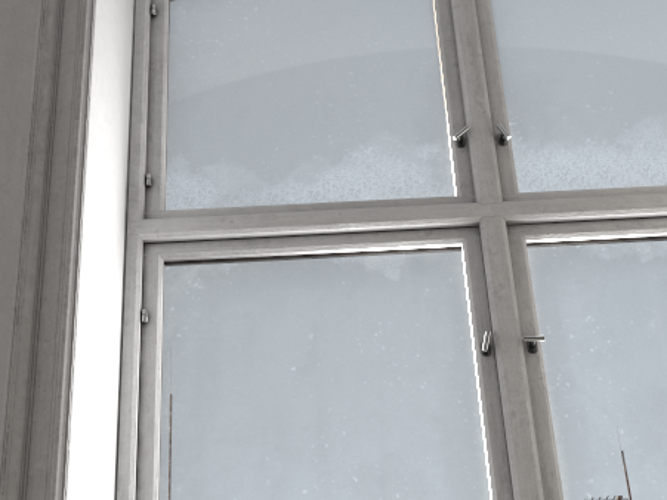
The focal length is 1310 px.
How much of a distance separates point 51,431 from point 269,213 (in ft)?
3.31

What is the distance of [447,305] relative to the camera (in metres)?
3.12

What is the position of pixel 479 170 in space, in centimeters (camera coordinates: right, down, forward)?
(37, -20, 328)

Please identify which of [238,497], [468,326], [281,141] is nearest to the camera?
[238,497]

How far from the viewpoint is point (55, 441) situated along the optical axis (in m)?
2.37

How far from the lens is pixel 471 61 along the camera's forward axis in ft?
11.4

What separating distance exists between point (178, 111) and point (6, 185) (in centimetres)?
84

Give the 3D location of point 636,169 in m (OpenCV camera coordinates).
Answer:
(0.77, -0.20, 3.33)

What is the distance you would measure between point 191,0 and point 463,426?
4.88 ft

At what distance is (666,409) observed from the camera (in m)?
2.95

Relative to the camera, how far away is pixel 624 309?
310 centimetres

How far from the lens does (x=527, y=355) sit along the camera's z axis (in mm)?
3016

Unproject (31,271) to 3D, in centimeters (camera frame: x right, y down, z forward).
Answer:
(-58, 4, 256)

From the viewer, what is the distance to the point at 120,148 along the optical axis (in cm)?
322

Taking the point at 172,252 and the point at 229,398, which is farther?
the point at 172,252

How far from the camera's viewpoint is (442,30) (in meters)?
3.58

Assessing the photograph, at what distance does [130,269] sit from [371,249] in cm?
58

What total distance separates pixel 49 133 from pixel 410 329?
938mm

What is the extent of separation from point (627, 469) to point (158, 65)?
162 cm

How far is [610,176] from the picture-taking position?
3.32 meters

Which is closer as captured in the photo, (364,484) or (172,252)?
(364,484)

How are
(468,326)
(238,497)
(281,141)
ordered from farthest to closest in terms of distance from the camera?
(281,141) → (468,326) → (238,497)
